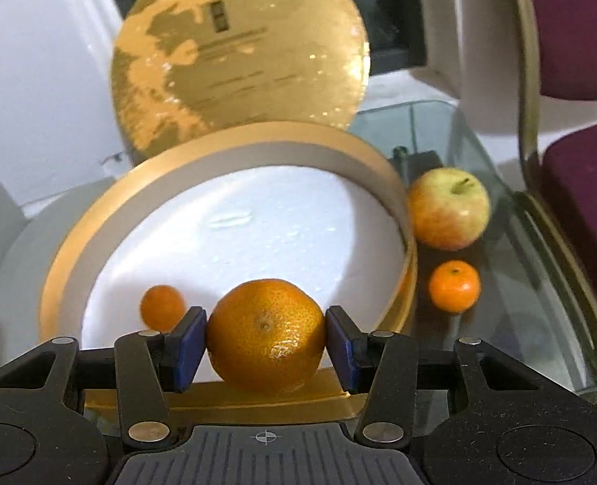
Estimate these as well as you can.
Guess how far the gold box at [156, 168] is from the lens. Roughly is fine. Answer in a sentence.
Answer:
The camera is 0.46 meters from the gold box at [156, 168].
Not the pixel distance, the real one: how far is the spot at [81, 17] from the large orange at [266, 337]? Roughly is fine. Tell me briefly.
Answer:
About 0.56 meters, straight-line.
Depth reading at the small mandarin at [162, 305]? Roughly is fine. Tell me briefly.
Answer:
0.34 meters from the camera.
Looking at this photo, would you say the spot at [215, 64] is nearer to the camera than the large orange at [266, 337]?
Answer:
No.
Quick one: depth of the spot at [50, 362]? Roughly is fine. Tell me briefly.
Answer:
Around 0.08 meters.
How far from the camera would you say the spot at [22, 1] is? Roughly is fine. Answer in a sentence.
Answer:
It's about 0.39 meters away.
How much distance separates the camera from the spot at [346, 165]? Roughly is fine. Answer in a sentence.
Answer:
That's 0.43 meters.
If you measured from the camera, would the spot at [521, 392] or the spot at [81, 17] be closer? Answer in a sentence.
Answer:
I'd say the spot at [521, 392].
